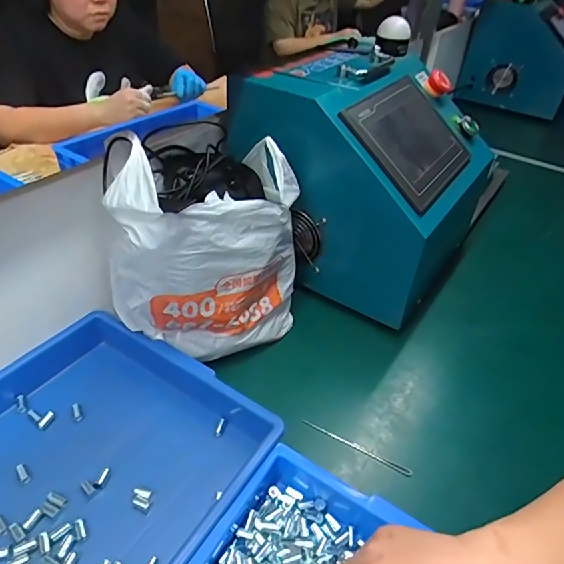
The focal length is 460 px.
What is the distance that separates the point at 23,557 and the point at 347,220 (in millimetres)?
466

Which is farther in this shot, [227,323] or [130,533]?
[227,323]

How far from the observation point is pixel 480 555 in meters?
0.281

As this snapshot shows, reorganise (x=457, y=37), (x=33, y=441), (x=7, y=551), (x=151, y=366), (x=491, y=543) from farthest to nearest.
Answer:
(x=457, y=37), (x=151, y=366), (x=33, y=441), (x=7, y=551), (x=491, y=543)

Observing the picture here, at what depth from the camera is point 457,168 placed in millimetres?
634

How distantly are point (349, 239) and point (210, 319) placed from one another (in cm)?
20.7

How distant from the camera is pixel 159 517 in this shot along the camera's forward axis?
16.21 inches

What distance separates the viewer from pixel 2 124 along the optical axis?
3.274 ft

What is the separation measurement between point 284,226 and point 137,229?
16.7 cm

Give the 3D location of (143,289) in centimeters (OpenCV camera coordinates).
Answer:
(-14.4, 0.7, 47.4)

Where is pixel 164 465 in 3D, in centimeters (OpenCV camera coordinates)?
(-11.6, 18.1, 45.1)

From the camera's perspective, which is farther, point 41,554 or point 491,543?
point 41,554

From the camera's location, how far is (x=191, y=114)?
93.1 cm

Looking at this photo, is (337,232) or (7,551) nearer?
(7,551)

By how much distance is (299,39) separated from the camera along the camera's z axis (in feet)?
6.187

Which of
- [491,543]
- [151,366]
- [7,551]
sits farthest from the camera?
[151,366]

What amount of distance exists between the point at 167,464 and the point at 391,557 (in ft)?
0.804

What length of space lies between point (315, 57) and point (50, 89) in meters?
0.828

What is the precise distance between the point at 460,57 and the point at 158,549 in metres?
1.378

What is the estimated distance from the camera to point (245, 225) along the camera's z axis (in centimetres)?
49.4

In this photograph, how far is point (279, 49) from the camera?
6.125ft

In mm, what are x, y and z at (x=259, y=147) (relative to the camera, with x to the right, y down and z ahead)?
(-29, -168, 571)

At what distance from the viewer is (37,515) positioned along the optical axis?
15.82 inches
